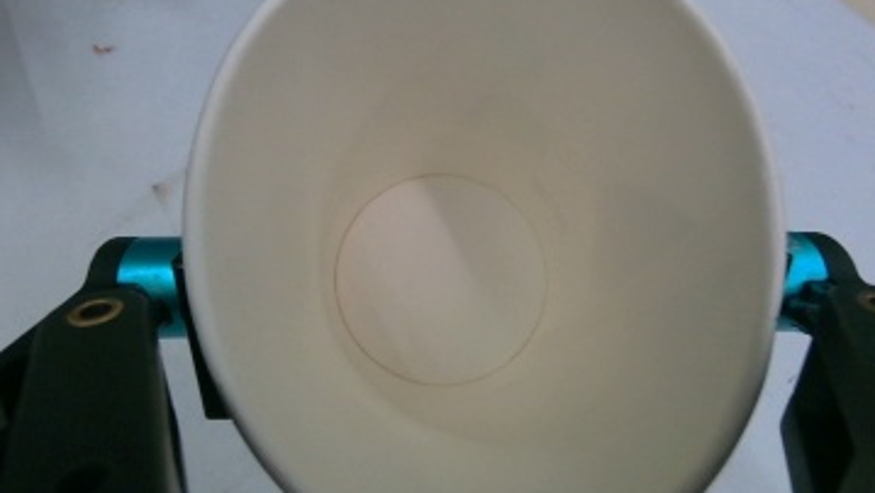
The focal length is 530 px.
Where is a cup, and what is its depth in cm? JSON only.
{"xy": [483, 240], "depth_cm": 11.8}
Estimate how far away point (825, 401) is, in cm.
6.4
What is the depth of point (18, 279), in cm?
21.1
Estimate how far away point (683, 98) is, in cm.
8.0
